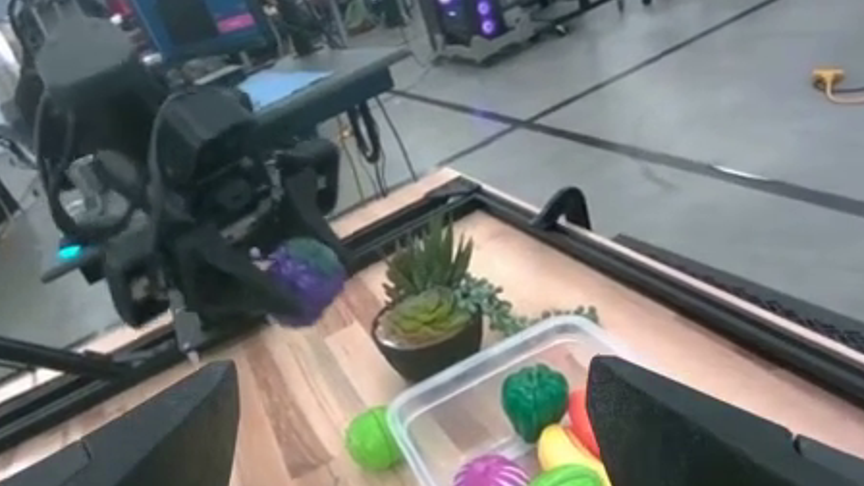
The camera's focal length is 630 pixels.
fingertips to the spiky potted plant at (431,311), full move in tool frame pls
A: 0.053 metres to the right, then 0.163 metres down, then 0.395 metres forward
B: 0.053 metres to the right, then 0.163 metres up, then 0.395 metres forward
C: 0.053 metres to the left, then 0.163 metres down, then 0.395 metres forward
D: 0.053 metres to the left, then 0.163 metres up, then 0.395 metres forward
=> A
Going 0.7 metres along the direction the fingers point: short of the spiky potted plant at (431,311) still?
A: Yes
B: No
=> B
